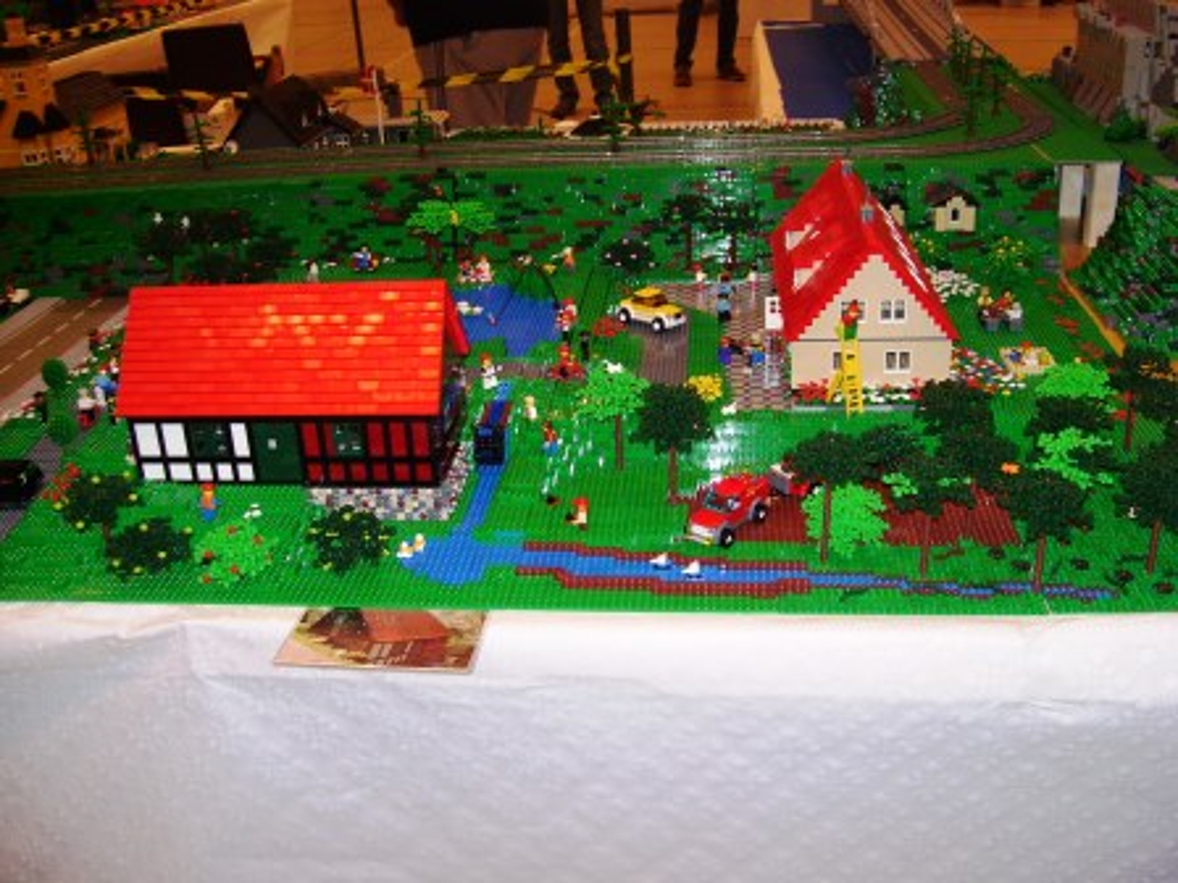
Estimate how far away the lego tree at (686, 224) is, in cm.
203.4
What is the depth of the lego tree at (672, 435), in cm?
128.4
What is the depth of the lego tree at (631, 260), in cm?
187.9
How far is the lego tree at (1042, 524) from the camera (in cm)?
110.7
